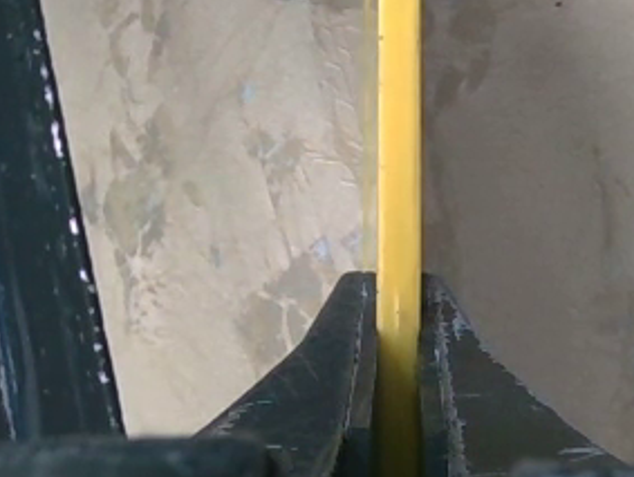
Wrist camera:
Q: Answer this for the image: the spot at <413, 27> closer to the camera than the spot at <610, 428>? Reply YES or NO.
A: YES
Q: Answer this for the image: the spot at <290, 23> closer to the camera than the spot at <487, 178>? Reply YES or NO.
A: NO
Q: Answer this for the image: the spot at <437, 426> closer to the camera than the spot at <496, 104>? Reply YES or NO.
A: YES
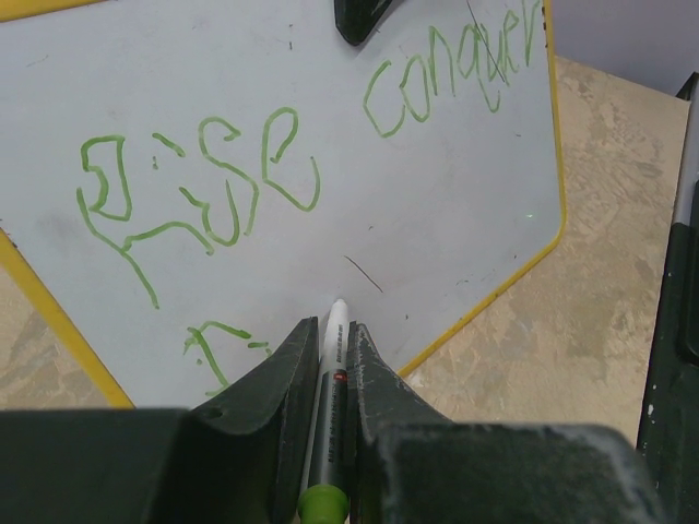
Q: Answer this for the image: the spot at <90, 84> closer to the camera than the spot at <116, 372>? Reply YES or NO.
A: YES
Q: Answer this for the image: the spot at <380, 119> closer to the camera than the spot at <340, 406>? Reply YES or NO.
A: NO
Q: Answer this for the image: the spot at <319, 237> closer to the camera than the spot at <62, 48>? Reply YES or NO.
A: NO
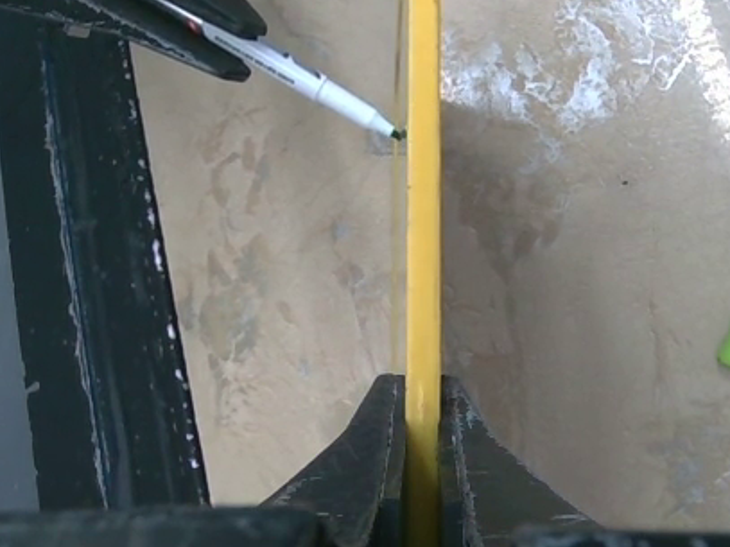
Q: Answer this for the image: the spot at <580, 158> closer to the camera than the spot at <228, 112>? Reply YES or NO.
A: YES
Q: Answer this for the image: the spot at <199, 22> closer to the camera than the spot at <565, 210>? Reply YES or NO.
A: YES
